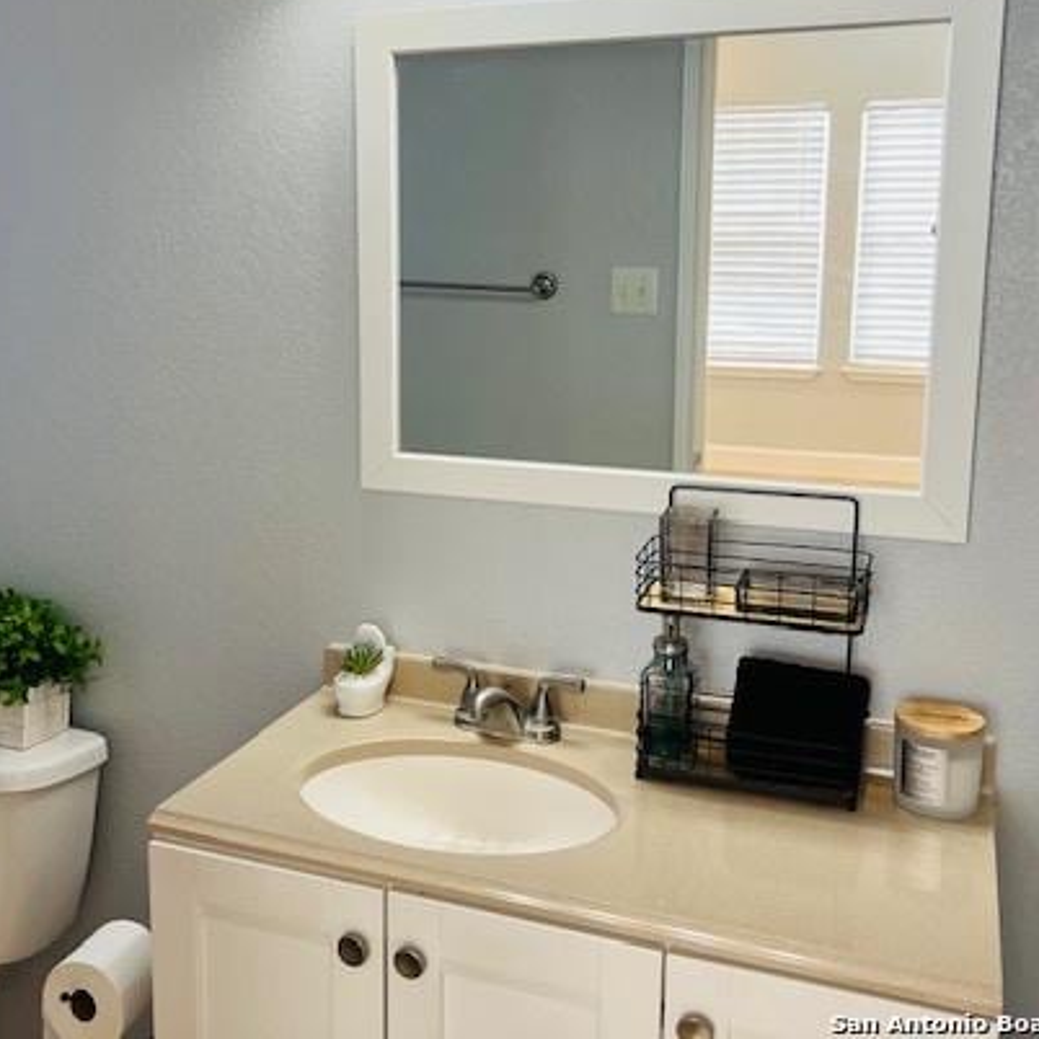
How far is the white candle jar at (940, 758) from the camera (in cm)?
142.6
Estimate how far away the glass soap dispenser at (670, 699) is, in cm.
156.0
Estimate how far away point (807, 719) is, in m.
1.476
